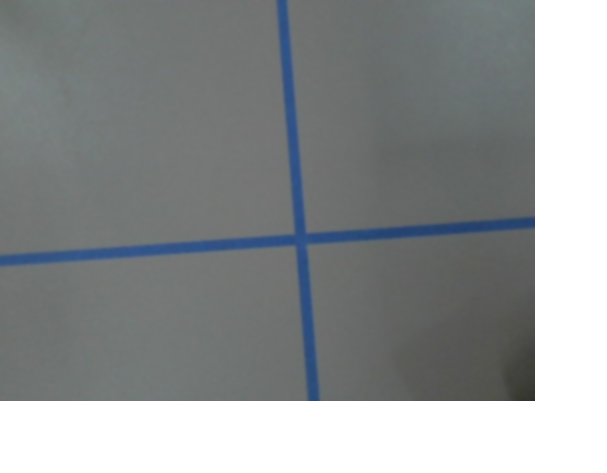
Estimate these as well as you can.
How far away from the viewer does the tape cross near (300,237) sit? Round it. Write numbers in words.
thirty-six centimetres
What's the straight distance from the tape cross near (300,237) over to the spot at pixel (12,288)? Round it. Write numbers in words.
twenty-seven centimetres
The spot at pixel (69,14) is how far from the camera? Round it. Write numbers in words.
thirty-eight centimetres
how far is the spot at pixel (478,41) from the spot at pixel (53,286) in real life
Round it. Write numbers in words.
forty-six centimetres
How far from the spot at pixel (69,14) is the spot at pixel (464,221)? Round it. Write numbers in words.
forty-three centimetres
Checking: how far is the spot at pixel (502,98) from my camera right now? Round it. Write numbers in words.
thirty-seven centimetres
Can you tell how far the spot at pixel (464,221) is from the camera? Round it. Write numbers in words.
thirty-six centimetres
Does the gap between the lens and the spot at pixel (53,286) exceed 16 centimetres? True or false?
true
